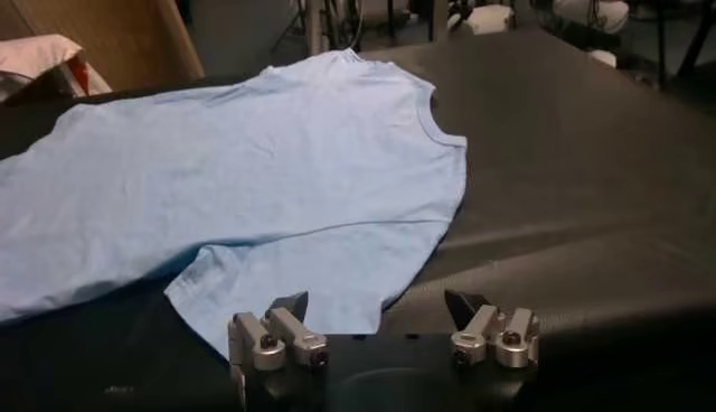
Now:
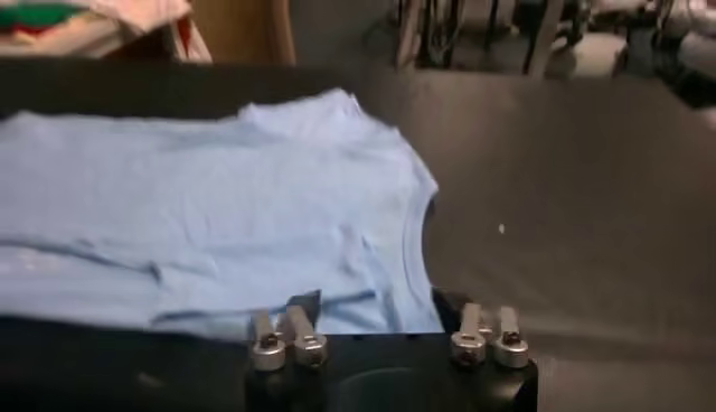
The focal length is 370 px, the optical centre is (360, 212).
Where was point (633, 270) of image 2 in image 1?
[548, 131]
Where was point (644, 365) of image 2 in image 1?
[570, 198]
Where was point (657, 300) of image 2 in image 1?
[571, 148]
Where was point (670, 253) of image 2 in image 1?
[575, 111]
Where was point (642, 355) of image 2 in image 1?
[567, 191]
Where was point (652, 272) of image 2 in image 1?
[563, 129]
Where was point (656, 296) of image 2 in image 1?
[569, 145]
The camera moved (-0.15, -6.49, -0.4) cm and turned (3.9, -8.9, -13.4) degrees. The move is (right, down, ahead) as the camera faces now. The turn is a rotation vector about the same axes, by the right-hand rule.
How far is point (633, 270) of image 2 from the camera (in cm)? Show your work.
Same point in image 1: (548, 131)
Lens distortion: small
Corrected for the turn = (548, 131) rotated by (-3.9, 8.9, 13.4) degrees = (637, 207)
Parallax in y = 207 − 270 = -63 px
Pixels from centre = 207 − 212 = -5 px
Depth = (focal length × move down − pixels from centre × move ahead) / parallax = (370 × (-6.49) − (-5) × (-0.4)) / (-63) = (-2401.3 − 2) / (-63) = -2403.3 / (-63) = 38.1 cm
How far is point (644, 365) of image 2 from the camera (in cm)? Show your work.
Same point in image 1: (570, 198)
Lens distortion: small
Corrected for the turn = (570, 198) rotated by (-3.9, 8.9, 13.4) degrees = (649, 285)
Parallax in y = 285 − 365 = -80 px
Pixels from centre = 285 − 212 = 73 px
Depth = (focal length × move down − pixels from centre × move ahead) / parallax = (370 × (-6.49) − 73 × (-0.4)) / (-80) = (-2401.3 − (-29.2)) / (-80) = -2372.1 / (-80) = 29.7 cm
